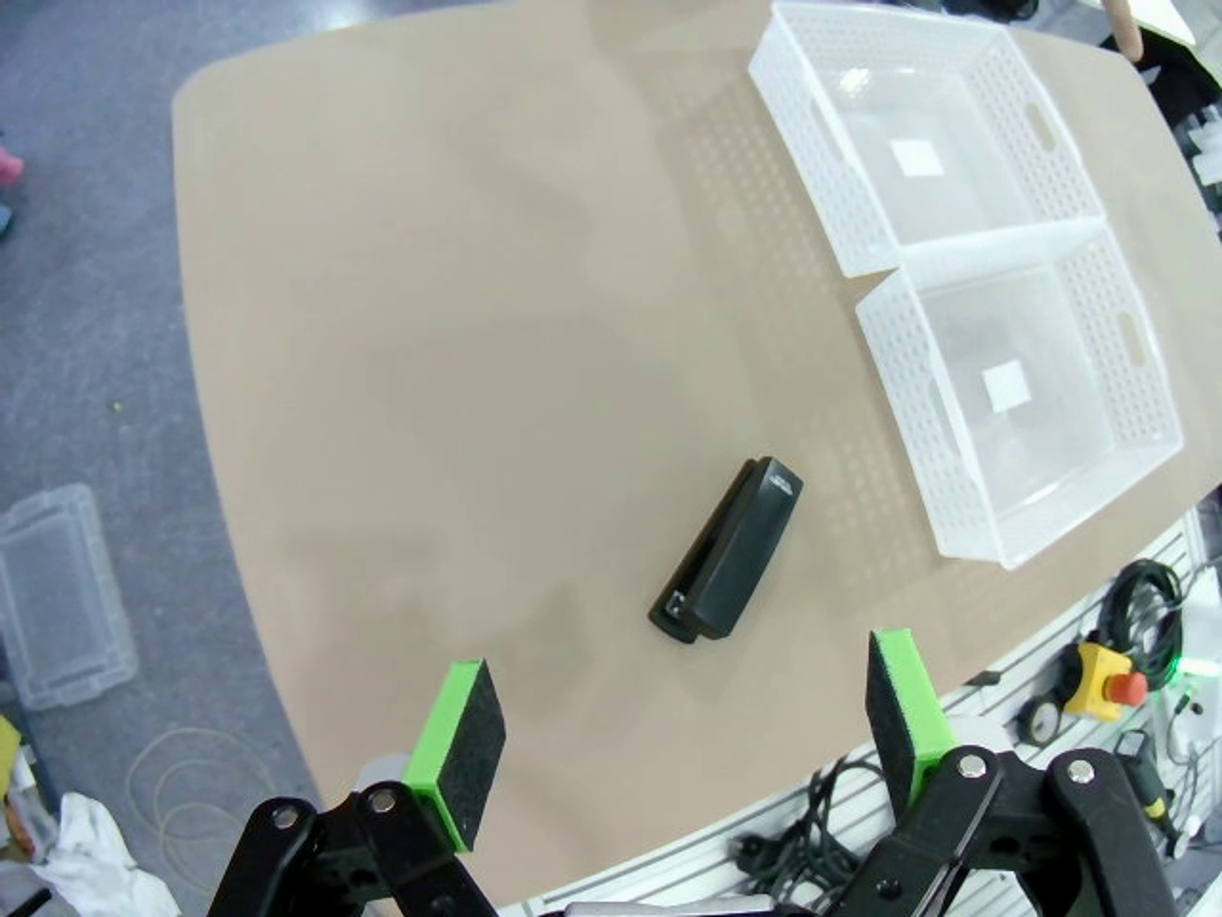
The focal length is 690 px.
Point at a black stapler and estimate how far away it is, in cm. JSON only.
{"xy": [701, 602], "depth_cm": 36.5}
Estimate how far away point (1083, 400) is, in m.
0.53
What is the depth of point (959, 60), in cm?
52.8
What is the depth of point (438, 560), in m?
0.38
